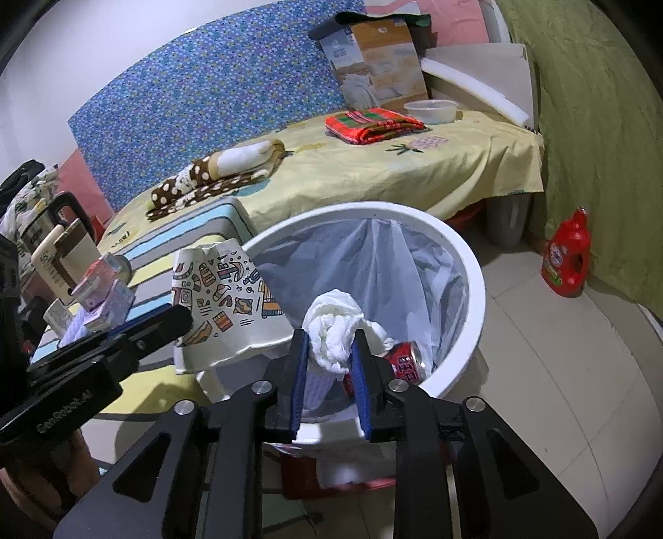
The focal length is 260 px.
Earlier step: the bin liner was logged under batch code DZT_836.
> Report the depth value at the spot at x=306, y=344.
4.3 inches
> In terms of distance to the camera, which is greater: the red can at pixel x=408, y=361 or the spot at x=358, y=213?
the spot at x=358, y=213
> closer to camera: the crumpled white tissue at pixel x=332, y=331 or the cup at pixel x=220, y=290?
the crumpled white tissue
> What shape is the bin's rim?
Round
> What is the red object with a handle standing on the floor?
A plastic bottle
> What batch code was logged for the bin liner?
The bin liner's batch code was DZT_836.
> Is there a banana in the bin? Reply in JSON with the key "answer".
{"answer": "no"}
